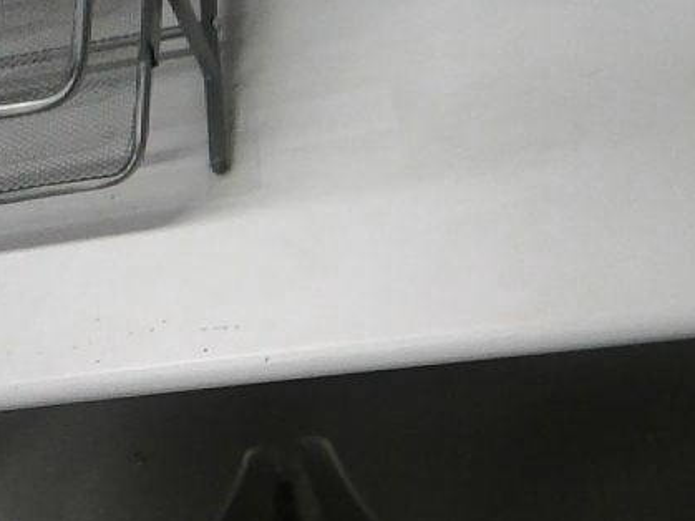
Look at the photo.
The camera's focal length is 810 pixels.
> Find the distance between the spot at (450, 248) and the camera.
0.392 m
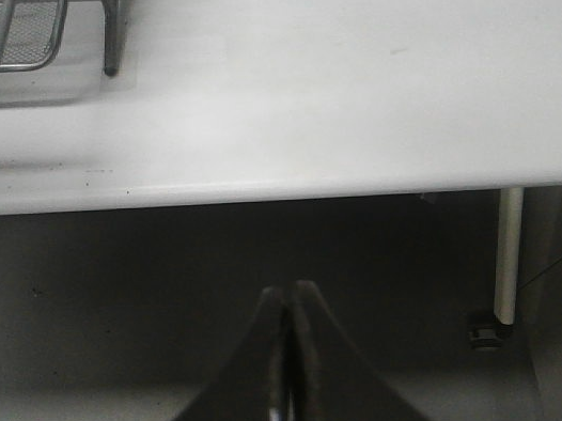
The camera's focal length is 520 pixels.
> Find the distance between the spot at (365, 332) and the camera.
1.098 m
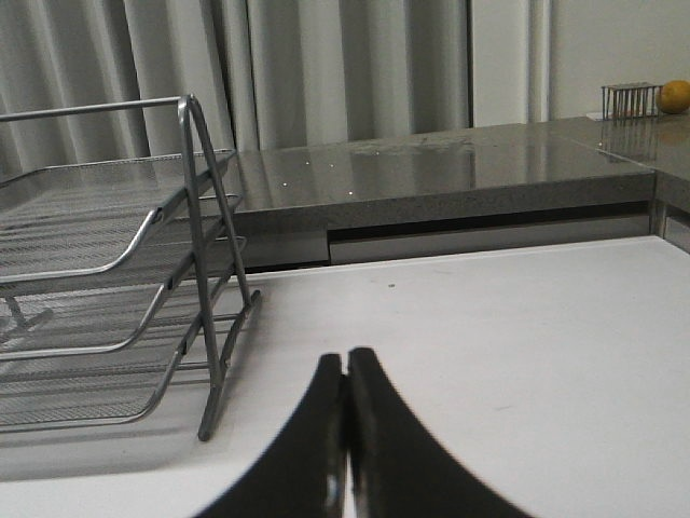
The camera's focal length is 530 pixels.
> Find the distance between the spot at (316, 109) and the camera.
1.556 m
